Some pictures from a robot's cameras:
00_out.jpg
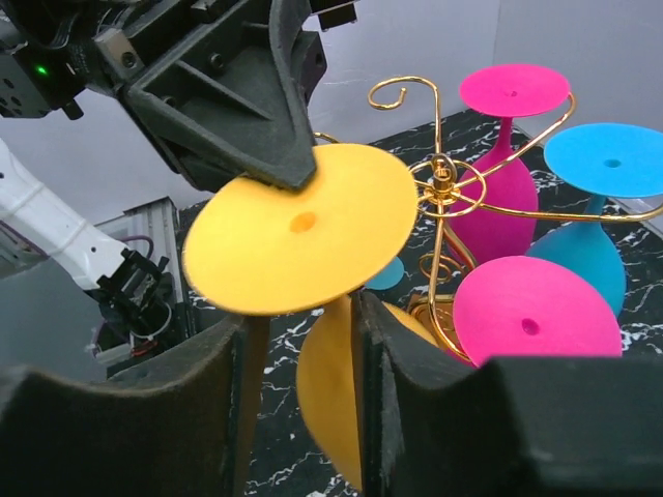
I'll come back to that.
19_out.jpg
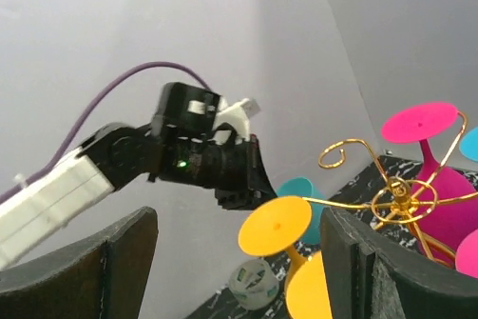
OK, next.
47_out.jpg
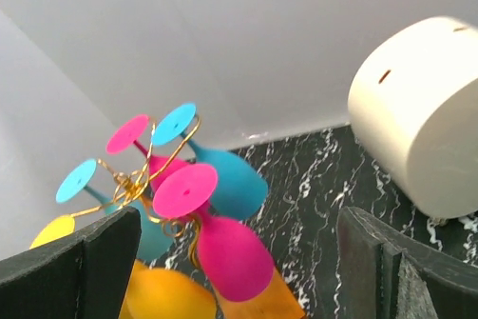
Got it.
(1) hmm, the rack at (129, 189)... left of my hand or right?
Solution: left
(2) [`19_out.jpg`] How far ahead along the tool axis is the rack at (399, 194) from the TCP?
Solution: Around 0.104 m to go.
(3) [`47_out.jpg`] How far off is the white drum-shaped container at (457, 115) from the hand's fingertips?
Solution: 0.376 m, roughly.
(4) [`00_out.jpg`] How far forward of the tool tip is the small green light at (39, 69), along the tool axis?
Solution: Around 0.153 m forward.
